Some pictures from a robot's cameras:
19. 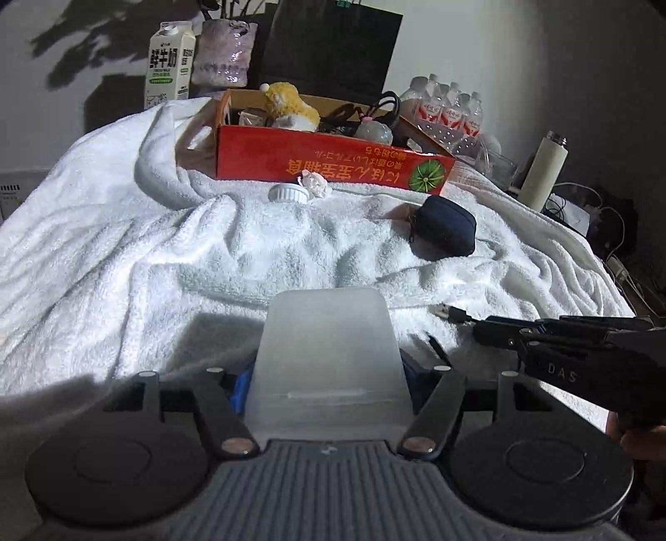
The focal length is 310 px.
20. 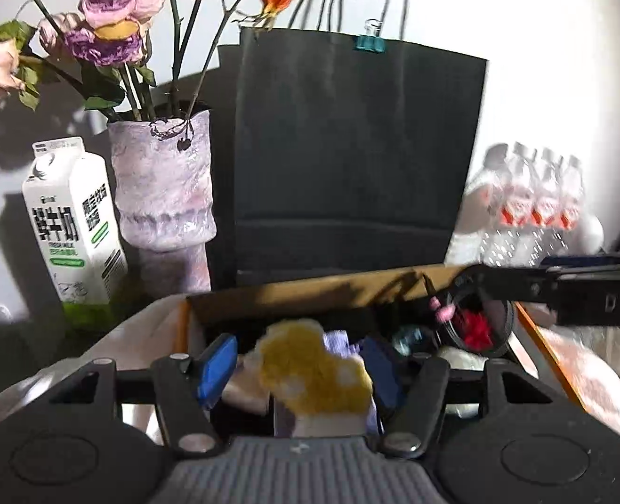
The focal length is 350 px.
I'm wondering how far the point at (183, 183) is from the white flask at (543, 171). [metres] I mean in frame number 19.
roughly 0.649 m
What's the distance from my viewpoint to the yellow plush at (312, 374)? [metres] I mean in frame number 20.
roughly 0.236 m
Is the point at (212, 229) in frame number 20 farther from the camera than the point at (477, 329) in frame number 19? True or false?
true
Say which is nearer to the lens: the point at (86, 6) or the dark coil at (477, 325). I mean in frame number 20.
the point at (86, 6)
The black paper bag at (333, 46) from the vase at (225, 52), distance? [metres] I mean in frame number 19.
roughly 0.210 m
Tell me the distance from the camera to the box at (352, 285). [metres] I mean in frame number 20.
roughly 0.342 m
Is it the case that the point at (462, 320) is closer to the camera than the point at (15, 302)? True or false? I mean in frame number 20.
true
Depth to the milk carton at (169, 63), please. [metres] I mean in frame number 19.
roughly 0.407 m
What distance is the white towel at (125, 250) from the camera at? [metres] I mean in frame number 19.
roughly 0.176 m
